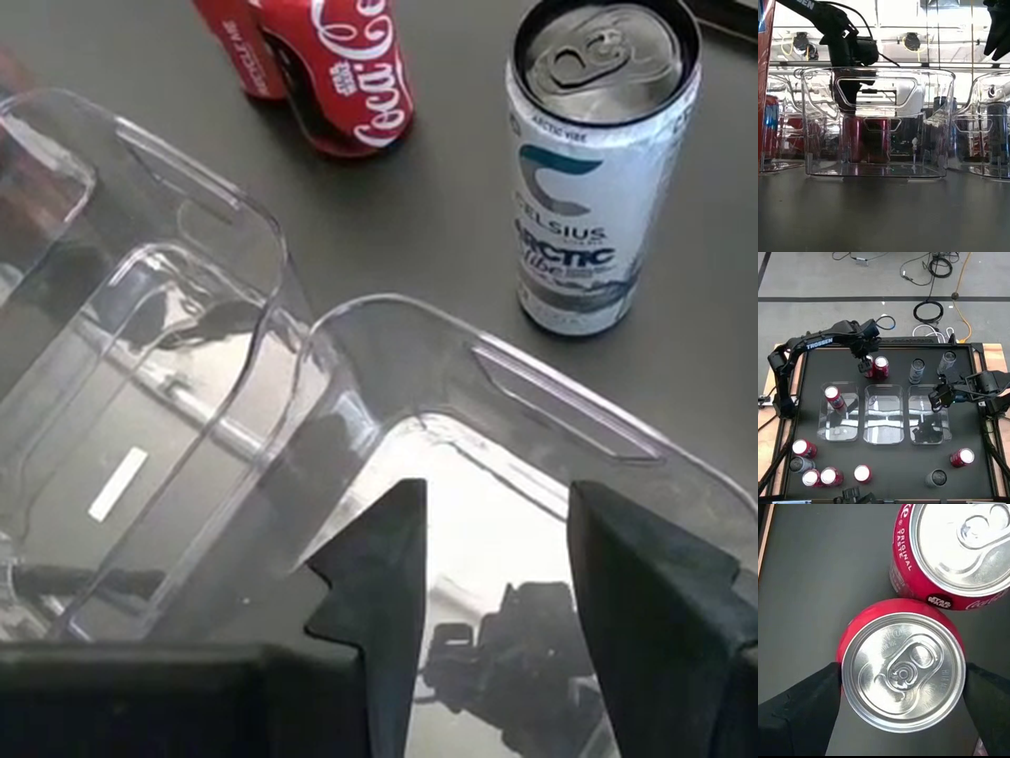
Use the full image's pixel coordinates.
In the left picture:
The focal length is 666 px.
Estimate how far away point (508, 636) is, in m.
0.286
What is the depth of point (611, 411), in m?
0.212
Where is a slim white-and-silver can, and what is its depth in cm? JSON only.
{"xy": [605, 179], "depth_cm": 20.7}
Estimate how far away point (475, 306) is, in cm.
34.0
